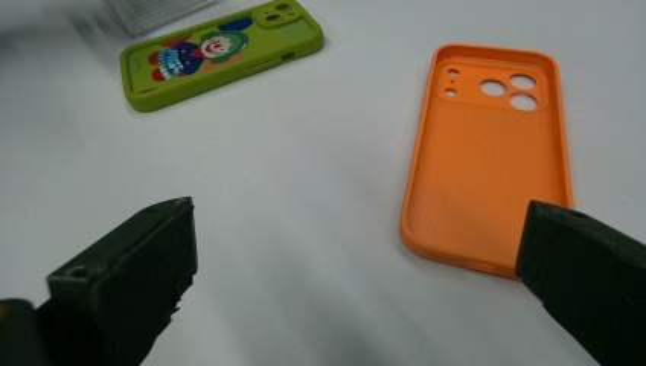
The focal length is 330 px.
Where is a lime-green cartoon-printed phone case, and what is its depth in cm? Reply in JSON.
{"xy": [179, 64], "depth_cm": 24.7}
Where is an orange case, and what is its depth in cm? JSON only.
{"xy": [489, 163], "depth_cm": 17.9}
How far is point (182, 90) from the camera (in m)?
0.23
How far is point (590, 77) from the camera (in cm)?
21.3
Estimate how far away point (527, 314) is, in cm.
13.5
